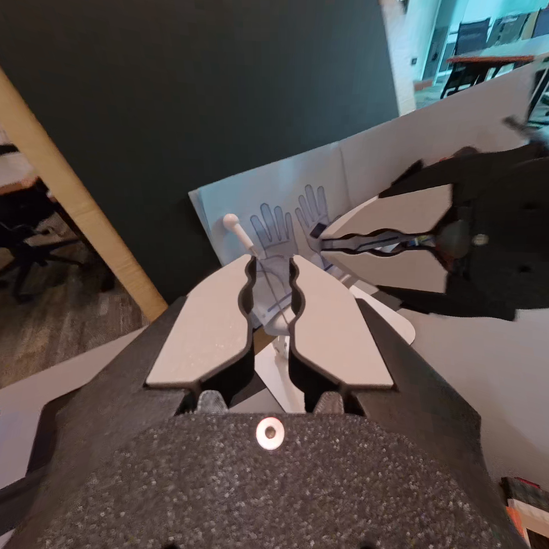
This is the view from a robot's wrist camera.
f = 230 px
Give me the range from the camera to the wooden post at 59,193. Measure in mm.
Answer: 111
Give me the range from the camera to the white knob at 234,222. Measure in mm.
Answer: 150
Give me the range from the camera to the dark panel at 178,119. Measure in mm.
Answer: 133
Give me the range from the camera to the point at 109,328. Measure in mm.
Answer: 1342
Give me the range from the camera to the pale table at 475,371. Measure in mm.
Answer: 297
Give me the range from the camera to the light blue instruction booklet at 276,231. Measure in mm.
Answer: 175
